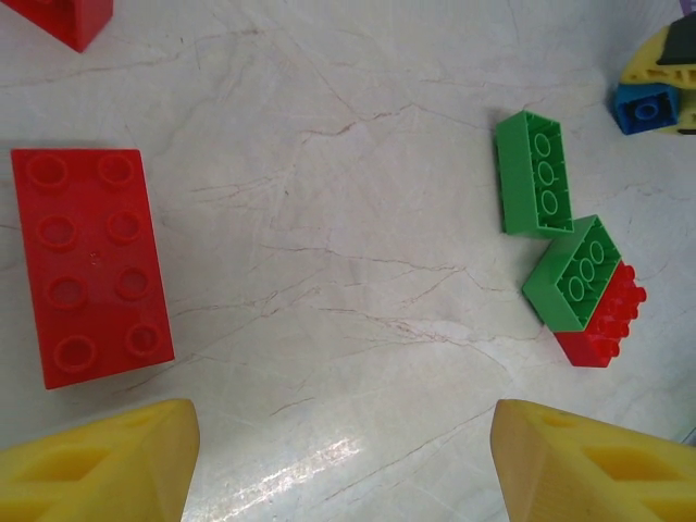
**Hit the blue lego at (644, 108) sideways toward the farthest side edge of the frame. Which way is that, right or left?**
Left

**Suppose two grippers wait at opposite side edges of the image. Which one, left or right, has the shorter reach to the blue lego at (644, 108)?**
Right

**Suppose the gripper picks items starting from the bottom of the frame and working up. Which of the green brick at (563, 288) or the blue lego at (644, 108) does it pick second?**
The blue lego

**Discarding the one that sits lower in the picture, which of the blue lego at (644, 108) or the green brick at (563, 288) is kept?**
The blue lego

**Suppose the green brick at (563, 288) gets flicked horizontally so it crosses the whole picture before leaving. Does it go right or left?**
Left

